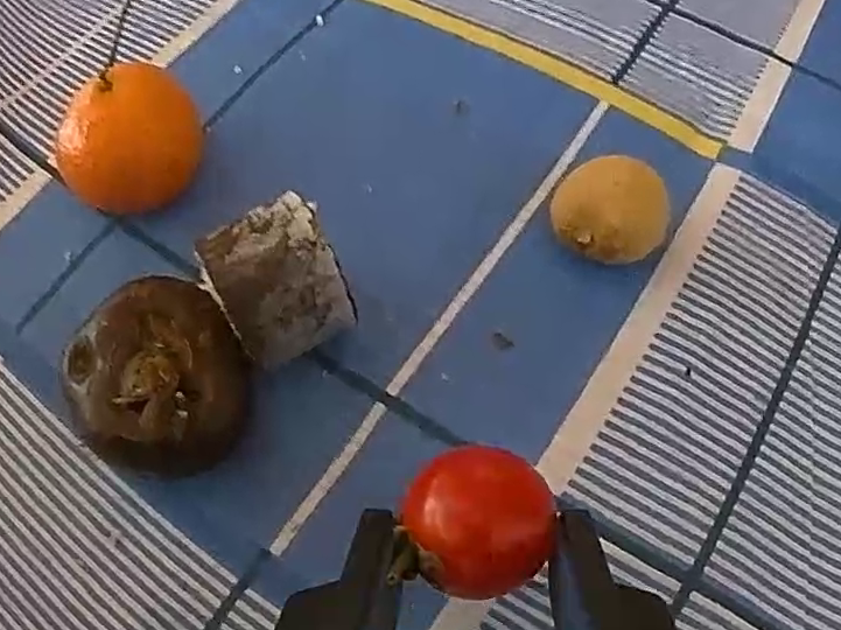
### A card covers exactly one half of the image, left or right. Which half must it be if the small yellow fruit at (608, 211) is hidden?
right

### Drawing a vertical line through the small yellow fruit at (608, 211), how many of the small red tomato at (478, 511) and the small yellow fruit at (608, 211) lie strictly to its left in the picture: none or one?
one

### If a second camera were placed far out along the first camera's view direction, facing back at it, which object would it see as more distant, the small red tomato at (478, 511) or the small yellow fruit at (608, 211)?
the small red tomato

### A time-of-flight sensor at the camera times light round trips. Which gives the shorter round trip: the small yellow fruit at (608, 211) or the small red tomato at (478, 511)?
the small red tomato

